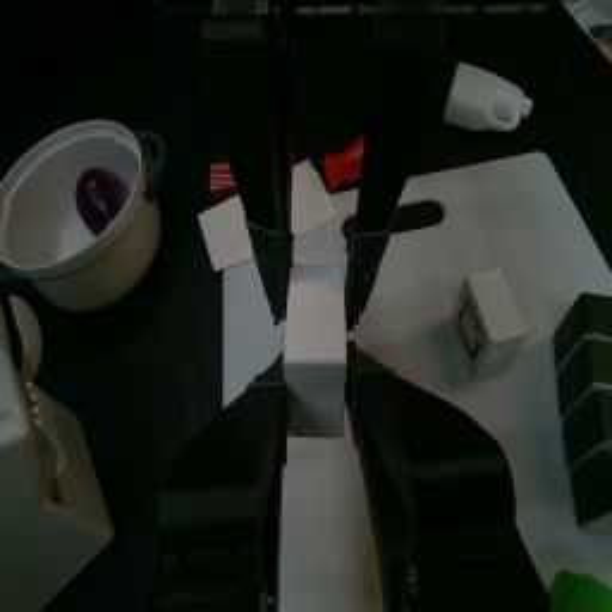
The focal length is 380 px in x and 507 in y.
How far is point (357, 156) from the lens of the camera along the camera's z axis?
0.320m
